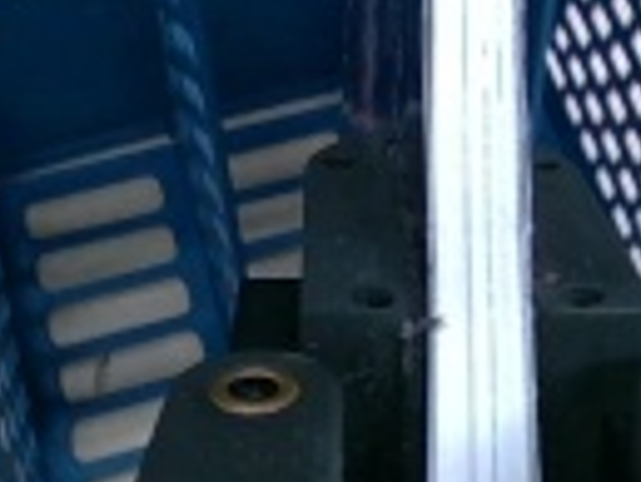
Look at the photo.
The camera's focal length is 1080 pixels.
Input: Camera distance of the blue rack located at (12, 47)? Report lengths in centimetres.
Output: 38.0 centimeters
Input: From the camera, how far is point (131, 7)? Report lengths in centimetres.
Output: 37.9 centimeters
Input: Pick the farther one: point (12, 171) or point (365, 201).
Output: point (12, 171)
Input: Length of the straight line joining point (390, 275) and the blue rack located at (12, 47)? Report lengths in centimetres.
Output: 32.2 centimeters
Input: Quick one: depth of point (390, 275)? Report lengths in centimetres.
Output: 8.7 centimeters
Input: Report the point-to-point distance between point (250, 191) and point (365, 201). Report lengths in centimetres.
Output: 37.3 centimeters
